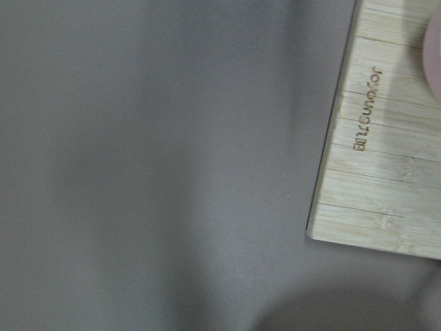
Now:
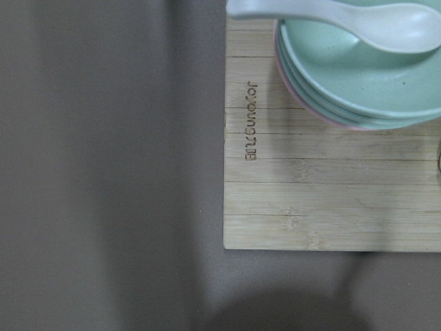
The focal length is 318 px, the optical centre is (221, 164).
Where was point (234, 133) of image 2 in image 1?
[347, 119]
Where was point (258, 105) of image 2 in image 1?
[378, 93]
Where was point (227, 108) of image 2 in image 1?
[345, 91]
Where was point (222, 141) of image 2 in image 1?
[327, 125]
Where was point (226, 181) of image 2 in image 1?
[328, 168]
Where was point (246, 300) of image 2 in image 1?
[317, 293]
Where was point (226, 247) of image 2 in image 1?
[314, 237]
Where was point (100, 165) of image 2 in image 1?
[192, 130]
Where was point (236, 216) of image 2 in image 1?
[330, 206]
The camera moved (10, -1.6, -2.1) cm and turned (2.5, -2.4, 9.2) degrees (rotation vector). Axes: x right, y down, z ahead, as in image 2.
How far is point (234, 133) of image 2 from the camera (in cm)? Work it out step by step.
In image 1: (347, 119)
Lens distortion: small
Corrected for the turn = (347, 119) rotated by (-2.5, 2.4, -9.2) degrees = (354, 112)
Shift in x = 354 − 234 = 120 px
Pixels from centre = 354 − 221 = 133 px
Depth = (focal length × move right − pixels from centre × move ahead) ÷ shift = (318 × 10 − 133 × (-2.1)) ÷ 120 = (3180 − (-279.3)) ÷ 120 = 3459.3 ÷ 120 = 28.8 cm
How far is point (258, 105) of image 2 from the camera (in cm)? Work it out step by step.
In image 1: (378, 93)
Lens distortion: small
Corrected for the turn = (378, 93) rotated by (-2.5, 2.4, -9.2) degrees = (381, 81)
Shift in x = 381 − 258 = 123 px
Pixels from centre = 381 − 221 = 160 px
Depth = (focal length × move right − pixels from centre × move ahead) ÷ shift = (318 × 10 − 160 × (-2.1)) ÷ 123 = (3180 − (-336)) ÷ 123 = 3516 ÷ 123 = 28.6 cm
